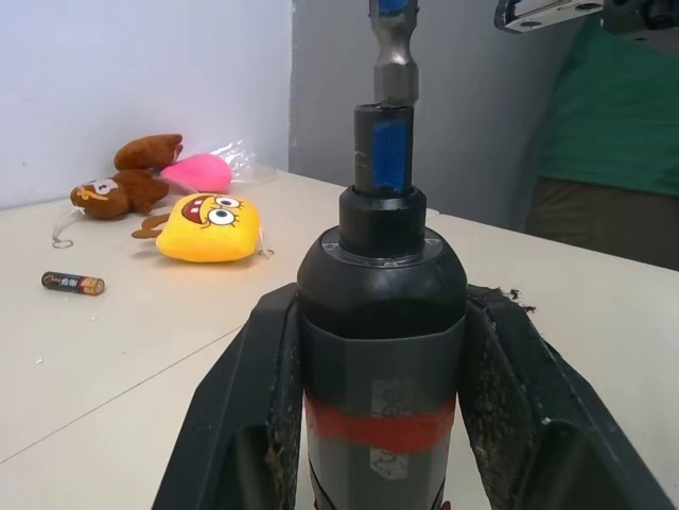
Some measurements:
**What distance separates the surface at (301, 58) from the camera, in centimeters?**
79.7

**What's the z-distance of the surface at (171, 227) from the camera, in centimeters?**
37.8

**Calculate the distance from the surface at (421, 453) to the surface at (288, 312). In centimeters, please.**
3.9

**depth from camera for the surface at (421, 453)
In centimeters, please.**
8.4

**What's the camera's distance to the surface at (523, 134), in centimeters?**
79.8

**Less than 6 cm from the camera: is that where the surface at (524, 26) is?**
no

